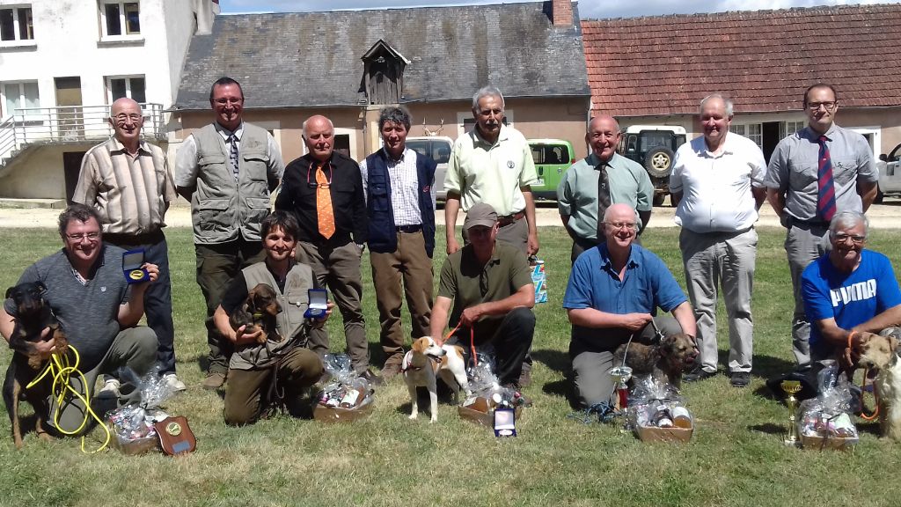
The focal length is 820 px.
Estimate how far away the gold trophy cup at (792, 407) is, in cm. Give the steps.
Opposite edges: (791, 380), (791, 446)
Physical span ~ 35.3 cm
Span in the image = 446 - 380 = 66 px
Depth = focal length * physical span / span in the image = 820 * 35.3 / 66 = 438.6 cm
